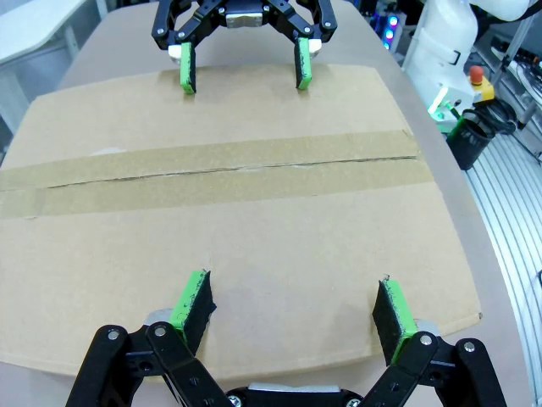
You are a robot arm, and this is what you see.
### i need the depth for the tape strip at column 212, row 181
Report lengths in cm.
Roughly 19.2 cm.

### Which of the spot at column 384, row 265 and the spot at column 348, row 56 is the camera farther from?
The spot at column 348, row 56.

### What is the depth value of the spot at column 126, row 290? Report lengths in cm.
Roughly 15.3 cm.

